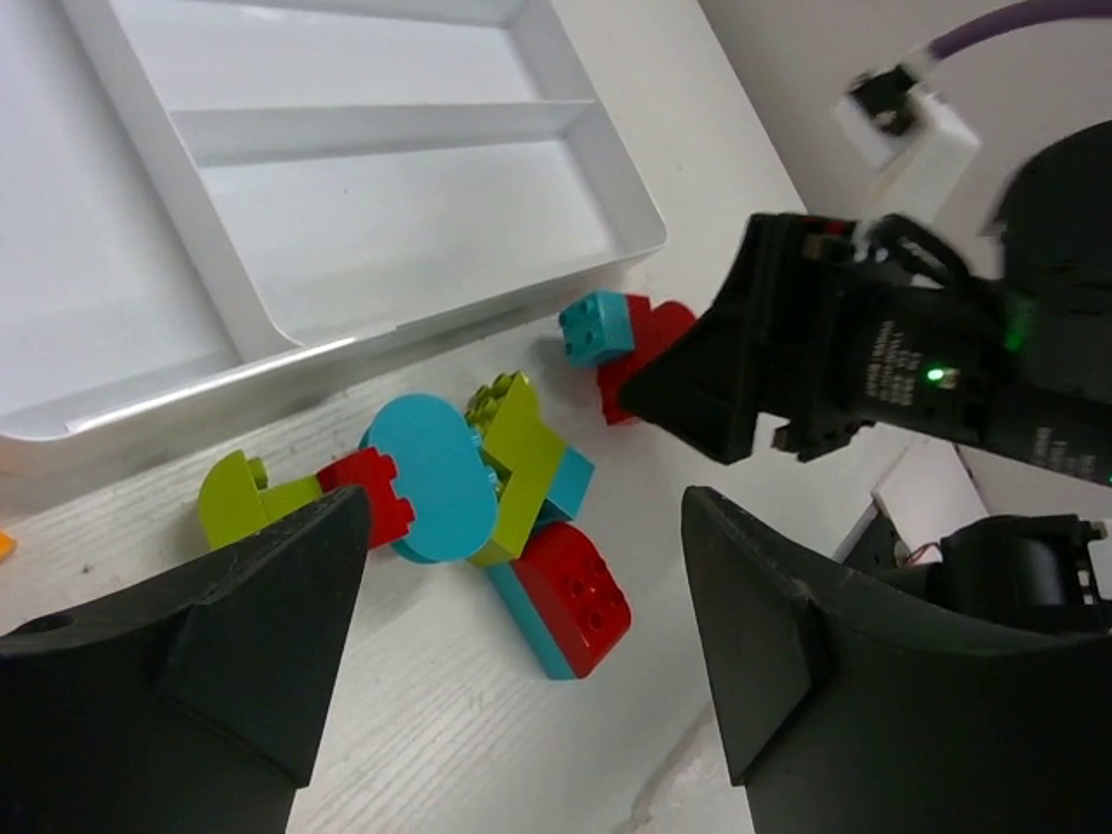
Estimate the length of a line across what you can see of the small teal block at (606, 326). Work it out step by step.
Physical span ≈ 3.6 cm
Edge pixels: (563, 335), (630, 322)
Span in pixels = sqrt((630 - 563)^2 + (335 - 322)^2) = 68 px
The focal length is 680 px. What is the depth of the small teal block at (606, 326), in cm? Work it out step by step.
Depth = focal length * physical span / span in pixels = 680 * 3.6 / 68 = 36.0 cm
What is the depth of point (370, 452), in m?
0.226
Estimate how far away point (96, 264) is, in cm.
24.3
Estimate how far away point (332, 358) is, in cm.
26.1
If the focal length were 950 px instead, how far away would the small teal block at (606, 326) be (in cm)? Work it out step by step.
Depth = focal length * physical span / span in pixels = 950 * 3.6 / 68 = 50.3 cm
